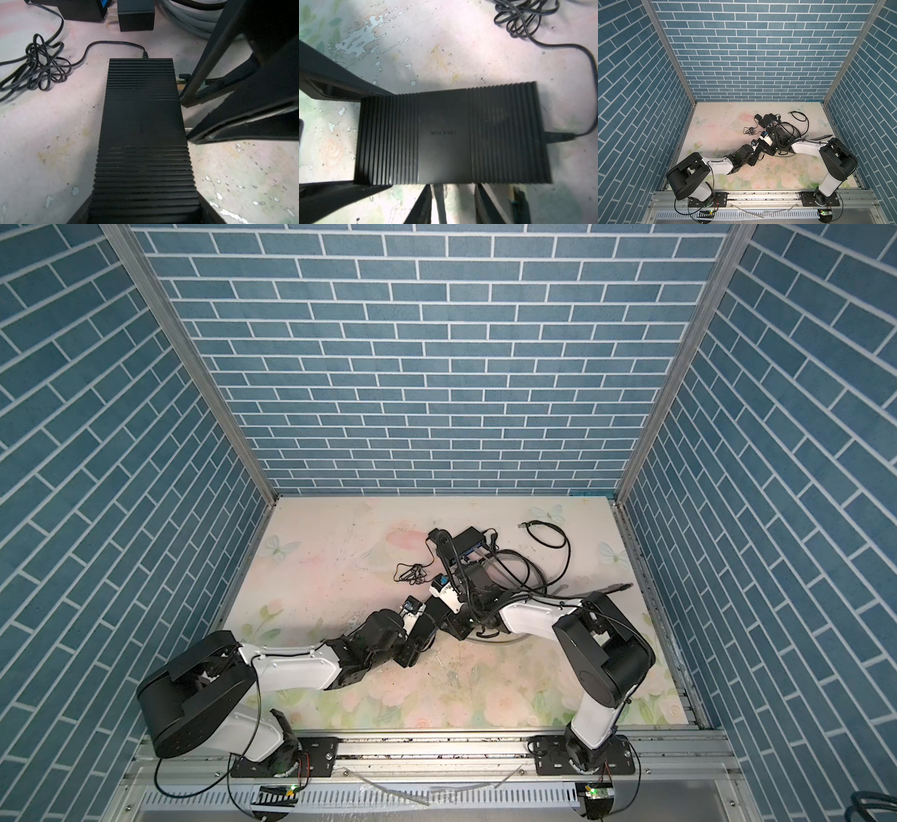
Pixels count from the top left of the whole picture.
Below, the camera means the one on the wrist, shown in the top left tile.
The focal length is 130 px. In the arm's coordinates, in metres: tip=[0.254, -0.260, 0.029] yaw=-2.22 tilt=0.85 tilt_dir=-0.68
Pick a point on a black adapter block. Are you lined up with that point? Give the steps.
Black adapter block: pixel (136, 18)
Where the gripper would land if lowered straight down: (142, 196)
Error right in the picture: about -0.007 m
Error up in the picture: about 0.197 m
Picture right, in the arm's axes = (cos(yaw), sin(yaw)) = (cos(-2.22), sin(-2.22)) = (-0.605, -0.797)
Picture up, in the arm's axes = (-sin(yaw), cos(yaw)) = (0.797, -0.605)
Move = error right * picture right + error up * picture up = -0.007 * (-0.605, -0.797) + 0.197 * (0.797, -0.605) = (0.161, -0.114) m
New position = tip + move = (0.254, -0.260) + (0.161, -0.114) = (0.415, -0.374) m
Distance to move = sqrt(0.161^2 + (-0.114)^2) = 0.197 m
Lined up (within 0.02 m)? 0.197 >= 0.02, so no
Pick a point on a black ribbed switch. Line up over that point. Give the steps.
Black ribbed switch: pixel (144, 126)
Where the gripper would land if lowered straight down: (142, 196)
Error right in the picture: about 0.001 m
Error up in the picture: about 0.046 m
Picture right, in the arm's axes = (cos(yaw), sin(yaw)) = (cos(-2.22), sin(-2.22)) = (-0.605, -0.797)
Picture up, in the arm's axes = (-sin(yaw), cos(yaw)) = (0.797, -0.605)
Move = error right * picture right + error up * picture up = 0.001 * (-0.605, -0.797) + 0.046 * (0.797, -0.605) = (0.036, -0.029) m
New position = tip + move = (0.254, -0.260) + (0.036, -0.029) = (0.290, -0.289) m
Distance to move = sqrt(0.036^2 + (-0.029)^2) = 0.046 m
Lined up before moving (within 0.02 m)? 0.046 >= 0.02, so no
